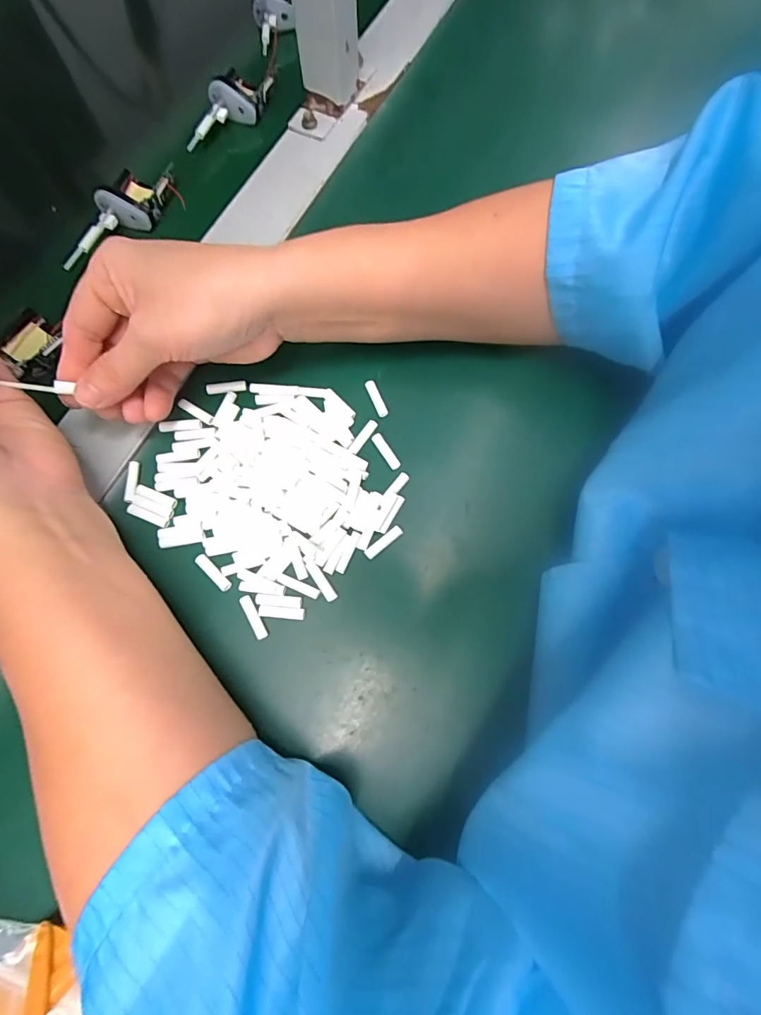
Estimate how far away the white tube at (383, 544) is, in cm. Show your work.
Opposite edges: (366, 556), (401, 528)
True size ≈ 2.4 cm
Apparent size = √((401 - 366)² + (556 - 528)²) = 45 px
Focal length ≈ 440 px
Depth = focal length × true size / apparent size = 440 × 2.4 / 45 = 23.5 cm
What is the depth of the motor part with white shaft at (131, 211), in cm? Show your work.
Opposite edges: (63, 263), (184, 205)
True size ≈ 9.0 cm
Apparent size = √((184 - 63)² + (263 - 205)²) = 134 px
Depth = focal length × true size / apparent size = 440 × 9.0 / 134 = 29.6 cm
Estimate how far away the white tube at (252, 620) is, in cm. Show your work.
Opposite edges: (243, 595), (263, 639)
True size ≈ 2.4 cm
Apparent size = √((263 - 243)² + (639 - 595)²) = 48 px
Depth = focal length × true size / apparent size = 440 × 2.4 / 48 = 22.0 cm
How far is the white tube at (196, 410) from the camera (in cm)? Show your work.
Opposite edges: (178, 401), (213, 423)
True size ≈ 2.4 cm
Apparent size = √((213 - 178)² + (423 - 401)²) = 41 px
Depth = focal length × true size / apparent size = 440 × 2.4 / 41 = 25.8 cm
